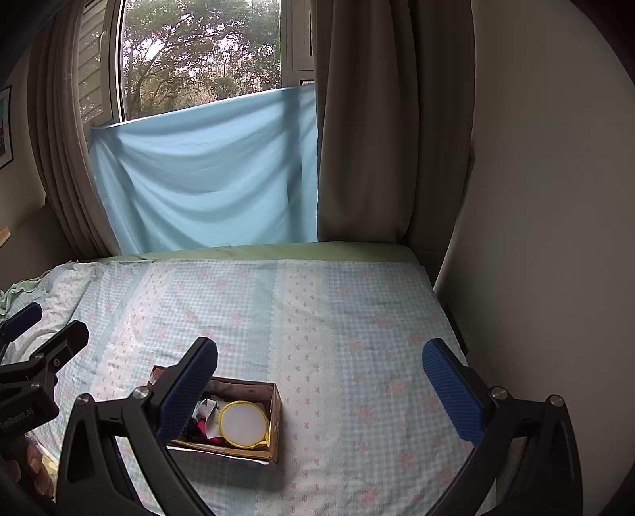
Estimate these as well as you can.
The spot at (174, 419) lies at roughly 6.5 centimeters from the camera.
The spot at (277, 201) lies at roughly 110.7 centimeters from the camera.
The spot at (308, 98) lies at roughly 80.5 centimeters from the camera.
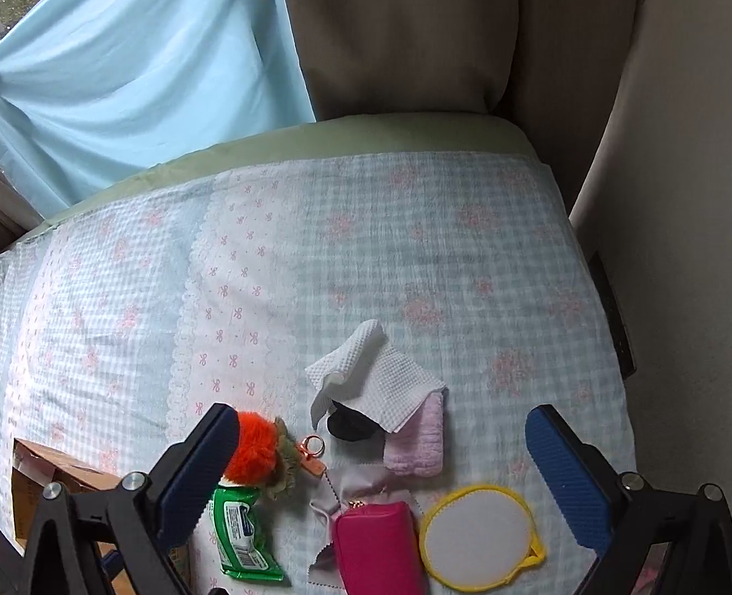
The spot at (404, 86) lies at roughly 51.2 centimeters from the camera.
The spot at (273, 40) lies at roughly 59.1 centimeters from the camera.
The spot at (492, 306) lies at roughly 35.6 centimeters from the camera.
